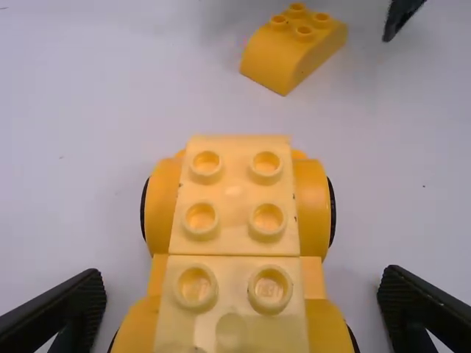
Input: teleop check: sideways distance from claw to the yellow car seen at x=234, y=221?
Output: 0.1 inches to the left.
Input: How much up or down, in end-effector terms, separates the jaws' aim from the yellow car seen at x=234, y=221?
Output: 1.2 inches up.
